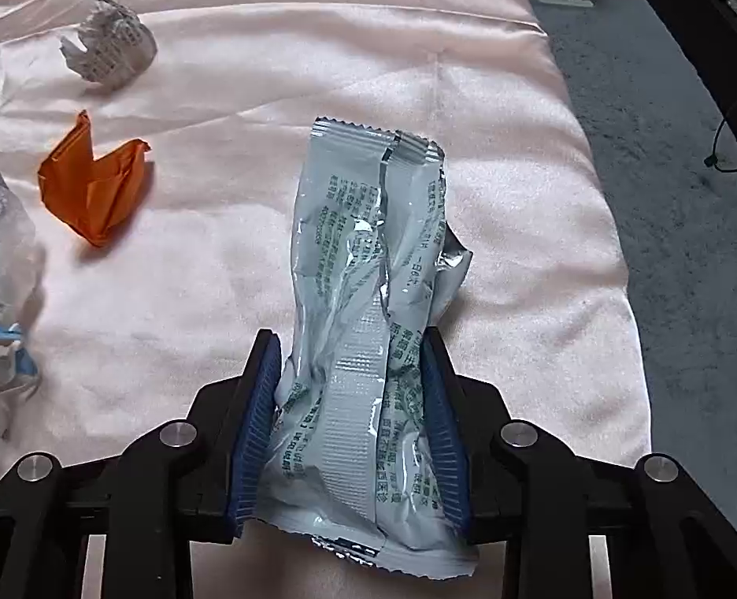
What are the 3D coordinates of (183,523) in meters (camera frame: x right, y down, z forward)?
(-0.028, 0.037, 0.067)

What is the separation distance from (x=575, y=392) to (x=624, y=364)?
0.020 metres

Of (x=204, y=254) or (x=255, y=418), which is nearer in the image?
(x=255, y=418)

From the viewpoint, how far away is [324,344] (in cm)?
11.3

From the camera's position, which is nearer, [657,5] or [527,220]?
[527,220]

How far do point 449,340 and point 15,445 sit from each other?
15.7cm

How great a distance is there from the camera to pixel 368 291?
118mm

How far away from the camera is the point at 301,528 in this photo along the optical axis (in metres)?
0.097

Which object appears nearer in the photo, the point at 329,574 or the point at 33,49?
the point at 329,574

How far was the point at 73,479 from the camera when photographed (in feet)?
0.232

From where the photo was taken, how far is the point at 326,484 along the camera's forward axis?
99mm

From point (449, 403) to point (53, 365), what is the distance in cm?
14.1

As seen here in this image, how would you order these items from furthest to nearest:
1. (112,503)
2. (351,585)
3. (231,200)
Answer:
(231,200)
(351,585)
(112,503)

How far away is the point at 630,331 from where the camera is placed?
0.148 m

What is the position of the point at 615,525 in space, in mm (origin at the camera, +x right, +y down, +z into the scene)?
(42, 40, 69)

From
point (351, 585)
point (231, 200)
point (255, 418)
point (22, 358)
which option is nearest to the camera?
point (255, 418)

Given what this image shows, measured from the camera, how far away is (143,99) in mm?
209

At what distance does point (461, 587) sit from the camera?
11.8 cm

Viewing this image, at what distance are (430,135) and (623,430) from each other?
0.134 meters

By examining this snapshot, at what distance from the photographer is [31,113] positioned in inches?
8.43

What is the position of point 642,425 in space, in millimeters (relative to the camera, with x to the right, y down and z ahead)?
(87, 43, 134)

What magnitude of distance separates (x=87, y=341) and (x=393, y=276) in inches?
4.49

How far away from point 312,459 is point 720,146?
927 mm
